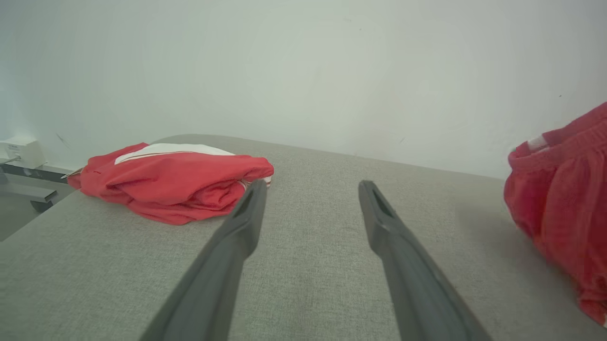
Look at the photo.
[request] From where this photo was taken, how far away is point <430, 35>? Reply in plain English.
[reply] 535 mm, roughly.
[request] Depth-wise, which is further back, point <370, 108> or point <390, 23>? Reply in plain English.
[reply] The farther one is point <370, 108>.
[request] How far off is point <339, 99> from whoever took this picture? Reply in plain English.
[reply] That's 609 mm.
[request] Point <507, 139> is how far from the camera? Reply in plain English.
[reply] Roughly 637 mm.
